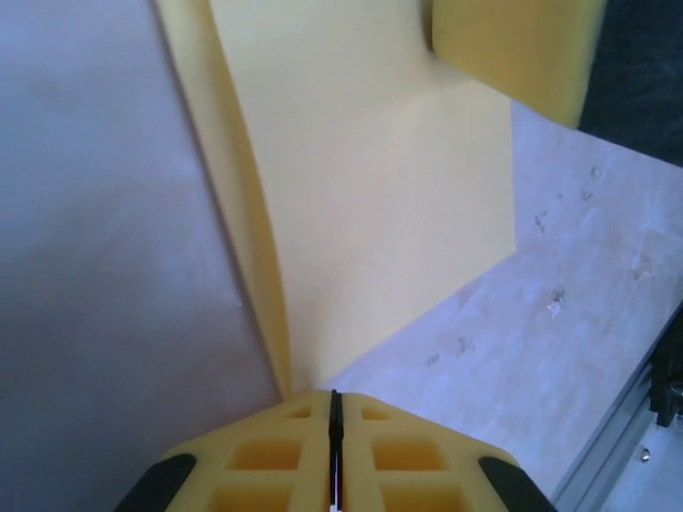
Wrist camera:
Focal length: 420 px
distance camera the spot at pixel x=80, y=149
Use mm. 62
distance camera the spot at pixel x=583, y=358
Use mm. 201
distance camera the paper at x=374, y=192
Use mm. 99
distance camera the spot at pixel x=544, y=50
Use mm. 77
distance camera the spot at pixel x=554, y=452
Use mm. 198
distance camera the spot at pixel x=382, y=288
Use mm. 107
